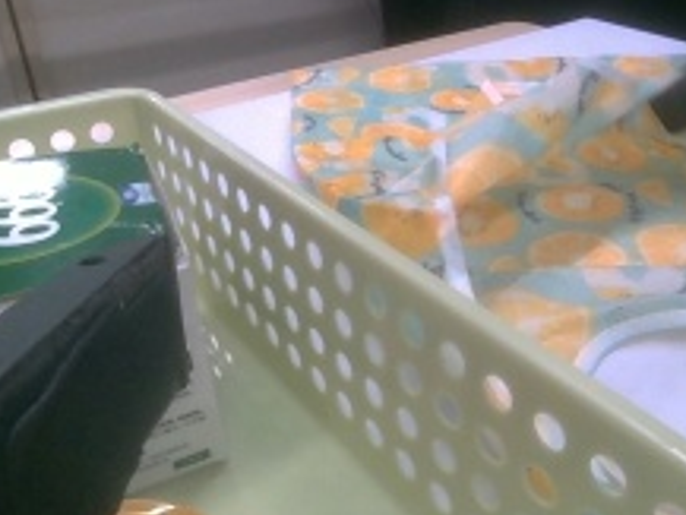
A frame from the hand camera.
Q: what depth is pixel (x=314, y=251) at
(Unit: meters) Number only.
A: 0.205
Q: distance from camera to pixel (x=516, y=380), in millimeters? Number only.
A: 145
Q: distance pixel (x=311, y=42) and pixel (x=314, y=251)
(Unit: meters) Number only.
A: 1.657
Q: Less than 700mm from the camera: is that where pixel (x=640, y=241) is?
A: yes
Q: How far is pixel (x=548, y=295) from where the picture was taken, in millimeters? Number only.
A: 289
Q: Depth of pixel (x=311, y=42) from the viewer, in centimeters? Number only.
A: 176.5
